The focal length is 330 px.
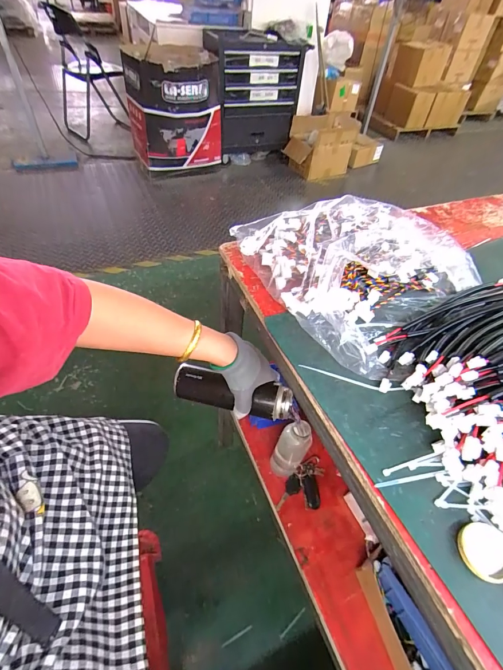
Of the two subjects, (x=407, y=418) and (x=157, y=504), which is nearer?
(x=407, y=418)

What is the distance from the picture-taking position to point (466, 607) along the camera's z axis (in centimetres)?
25.5

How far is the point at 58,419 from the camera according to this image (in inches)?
21.99

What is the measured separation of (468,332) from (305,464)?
0.460m

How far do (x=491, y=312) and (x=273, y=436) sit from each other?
19.18 inches

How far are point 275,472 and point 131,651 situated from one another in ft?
1.210

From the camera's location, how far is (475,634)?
246 millimetres

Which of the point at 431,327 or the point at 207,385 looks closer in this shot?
the point at 431,327

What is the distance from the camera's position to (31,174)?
208.6cm

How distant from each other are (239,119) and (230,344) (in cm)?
229.0

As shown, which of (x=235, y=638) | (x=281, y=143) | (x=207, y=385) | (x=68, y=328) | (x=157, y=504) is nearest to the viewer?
(x=68, y=328)

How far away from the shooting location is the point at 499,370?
33.9cm

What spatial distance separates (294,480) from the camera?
0.689m

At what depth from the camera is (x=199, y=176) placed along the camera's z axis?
2372 millimetres

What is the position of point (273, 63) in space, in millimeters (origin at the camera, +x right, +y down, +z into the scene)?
(140, -1720, 2084)

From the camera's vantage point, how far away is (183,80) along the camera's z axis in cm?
184.2

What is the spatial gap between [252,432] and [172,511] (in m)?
0.415

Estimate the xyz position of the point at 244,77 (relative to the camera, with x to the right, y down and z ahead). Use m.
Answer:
(-0.046, -1.656, 2.109)

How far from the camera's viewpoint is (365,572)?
59.6 cm

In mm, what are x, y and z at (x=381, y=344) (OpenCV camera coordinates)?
(164, 12, 414)

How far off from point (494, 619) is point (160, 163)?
2.629 meters

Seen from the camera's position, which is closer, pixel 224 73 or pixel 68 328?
pixel 68 328

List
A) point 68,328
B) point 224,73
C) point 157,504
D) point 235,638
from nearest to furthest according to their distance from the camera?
point 68,328
point 235,638
point 157,504
point 224,73
